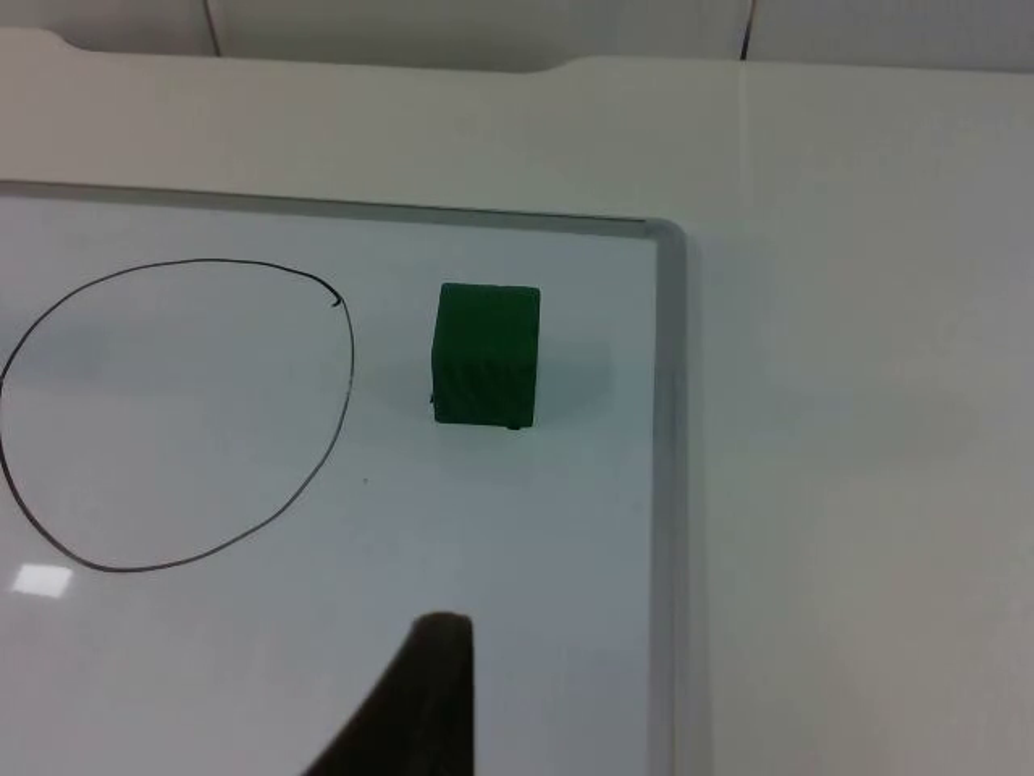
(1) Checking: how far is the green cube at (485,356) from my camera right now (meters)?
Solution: 0.447 m
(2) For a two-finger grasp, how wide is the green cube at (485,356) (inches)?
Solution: 1.9 in
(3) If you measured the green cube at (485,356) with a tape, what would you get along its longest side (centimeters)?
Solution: 6.7 cm
